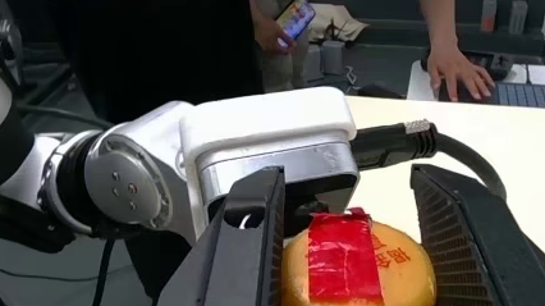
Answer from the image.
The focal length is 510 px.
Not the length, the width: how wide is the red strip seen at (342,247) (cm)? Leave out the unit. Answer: 1.2
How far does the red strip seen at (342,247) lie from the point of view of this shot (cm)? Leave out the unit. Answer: 9.2
